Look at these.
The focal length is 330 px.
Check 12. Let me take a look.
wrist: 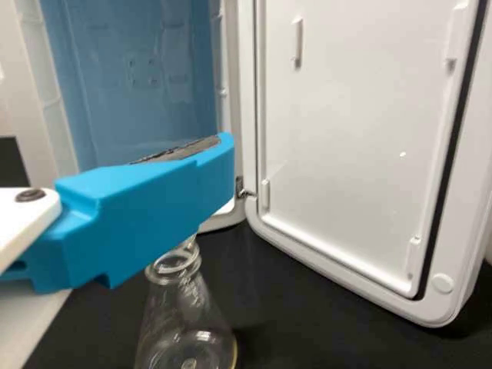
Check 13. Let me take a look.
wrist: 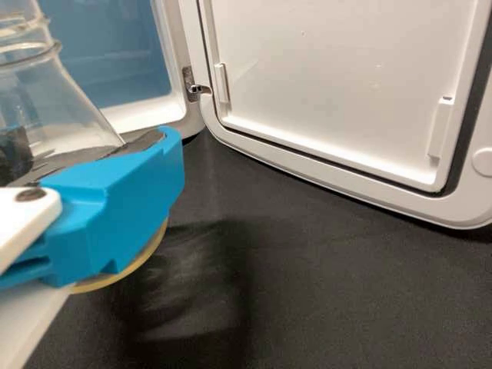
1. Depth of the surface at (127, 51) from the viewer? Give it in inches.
15.7 inches
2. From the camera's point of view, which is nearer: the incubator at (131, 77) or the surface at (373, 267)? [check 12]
the surface at (373, 267)
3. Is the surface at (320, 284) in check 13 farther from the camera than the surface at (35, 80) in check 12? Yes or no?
no
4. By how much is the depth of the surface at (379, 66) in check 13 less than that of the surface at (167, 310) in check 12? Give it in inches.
1.7 inches
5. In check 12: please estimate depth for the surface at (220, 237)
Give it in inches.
17.9 inches
